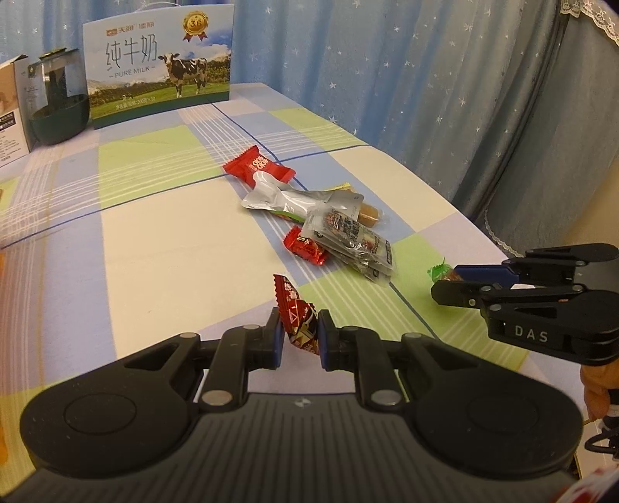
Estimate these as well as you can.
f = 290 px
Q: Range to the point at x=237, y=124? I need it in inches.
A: 16.7 in
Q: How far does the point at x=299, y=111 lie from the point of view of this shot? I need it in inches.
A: 19.7 in
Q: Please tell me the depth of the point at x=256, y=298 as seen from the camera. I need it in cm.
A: 21.2 cm
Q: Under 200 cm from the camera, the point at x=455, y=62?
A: Yes
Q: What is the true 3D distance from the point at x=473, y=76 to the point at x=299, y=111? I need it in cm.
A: 71.4 cm
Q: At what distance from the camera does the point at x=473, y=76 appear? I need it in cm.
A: 73.6 cm
